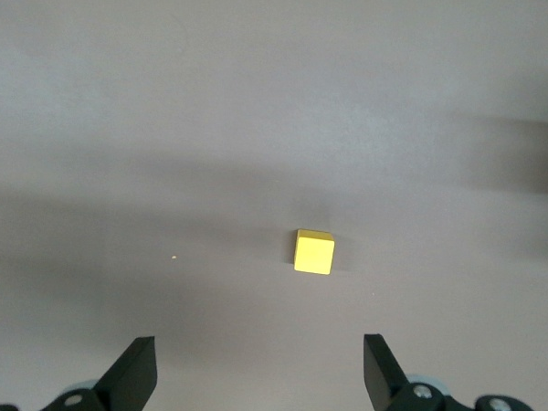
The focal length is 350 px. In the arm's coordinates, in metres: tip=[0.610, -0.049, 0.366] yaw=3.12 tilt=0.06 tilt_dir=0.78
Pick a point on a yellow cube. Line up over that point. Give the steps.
Yellow cube: at (314, 246)
Where the gripper would land: (284, 213)
Gap right in the picture ~ 0.042 m
Gap up in the picture ~ -0.039 m
Picture right, in the arm's axes = (cos(yaw), sin(yaw)) = (cos(3.12), sin(3.12)) = (-1.000, 0.022)
Picture up, in the arm's axes = (-sin(yaw), cos(yaw)) = (-0.022, -1.000)
Move = gap right * picture right + gap up * picture up = 0.042 * (-1.000, 0.022) + (-0.039) * (-0.022, -1.000) = (-0.041, 0.040) m
Target = tip + move = (0.610, -0.049) + (-0.041, 0.040) = (0.569, -0.009) m
Distance to move = sqrt((-0.041)**2 + 0.040**2) = 0.057 m
Lined up before moving (within 0.02 m)? 0.057 >= 0.02, so no
